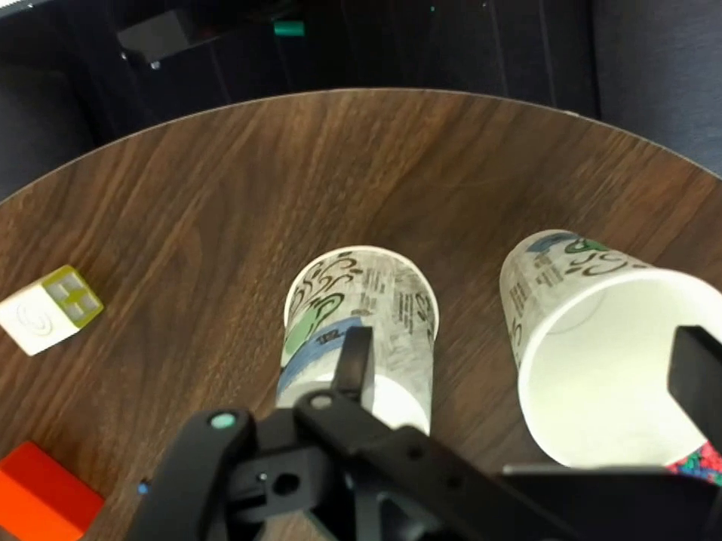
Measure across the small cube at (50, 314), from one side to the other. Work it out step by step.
True span ≈ 3.1 cm
Edge pixels: (29, 284), (67, 337)
Span in the image = √((67 - 29)² + (337 - 284)²) = 65 px
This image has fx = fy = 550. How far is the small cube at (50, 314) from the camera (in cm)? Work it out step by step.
Distance = focal length × true span / span in the image = 550 × 3.1 / 65 = 26.2 cm
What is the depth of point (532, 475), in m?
0.096
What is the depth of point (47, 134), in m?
1.028
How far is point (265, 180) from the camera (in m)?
0.292
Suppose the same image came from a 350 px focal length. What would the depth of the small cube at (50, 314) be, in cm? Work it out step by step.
Distance = focal length × true span / span in the image = 350 × 3.1 / 65 = 16.7 cm
